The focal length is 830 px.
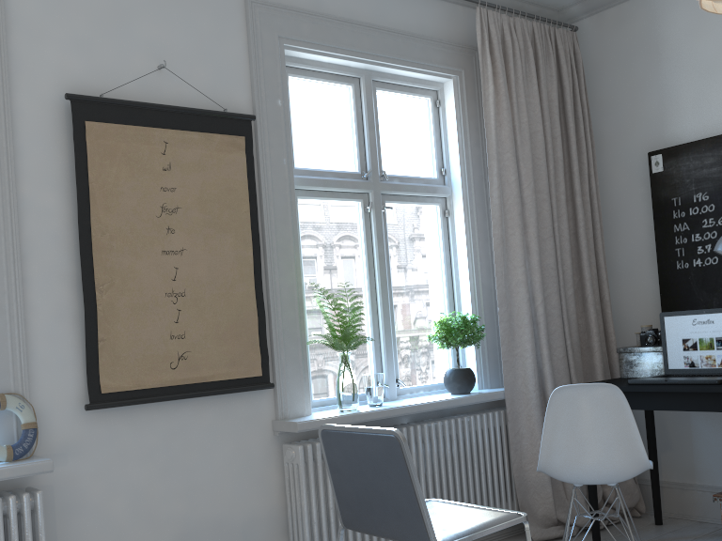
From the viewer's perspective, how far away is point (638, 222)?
4.51 m

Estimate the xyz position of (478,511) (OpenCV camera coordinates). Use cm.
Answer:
(40, 81, 277)

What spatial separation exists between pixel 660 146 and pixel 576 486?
1.96m

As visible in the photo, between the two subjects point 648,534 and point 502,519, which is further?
point 648,534

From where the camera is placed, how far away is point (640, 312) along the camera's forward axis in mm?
4505

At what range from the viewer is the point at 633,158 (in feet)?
14.9

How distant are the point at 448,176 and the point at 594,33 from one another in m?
1.24

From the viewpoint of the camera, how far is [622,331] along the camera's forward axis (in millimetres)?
4589

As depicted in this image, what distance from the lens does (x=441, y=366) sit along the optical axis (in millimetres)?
4233

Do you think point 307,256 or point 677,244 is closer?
point 307,256

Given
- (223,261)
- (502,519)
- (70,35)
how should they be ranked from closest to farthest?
(502,519), (70,35), (223,261)

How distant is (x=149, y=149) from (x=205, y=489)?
1327mm

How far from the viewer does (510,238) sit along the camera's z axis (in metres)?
4.15

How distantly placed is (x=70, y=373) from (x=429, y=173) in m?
2.15

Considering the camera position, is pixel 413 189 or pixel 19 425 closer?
pixel 19 425

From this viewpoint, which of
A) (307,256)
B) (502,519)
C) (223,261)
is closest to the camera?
(502,519)

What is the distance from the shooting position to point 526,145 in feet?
13.9

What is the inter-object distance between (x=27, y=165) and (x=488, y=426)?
7.86ft

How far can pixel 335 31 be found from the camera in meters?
3.84

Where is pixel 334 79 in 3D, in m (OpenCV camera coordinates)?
(-0.13, -0.90, 3.96)

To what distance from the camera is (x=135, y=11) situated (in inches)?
128

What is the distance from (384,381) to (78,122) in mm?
1678

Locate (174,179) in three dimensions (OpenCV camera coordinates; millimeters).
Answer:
(-720, -349, 3220)
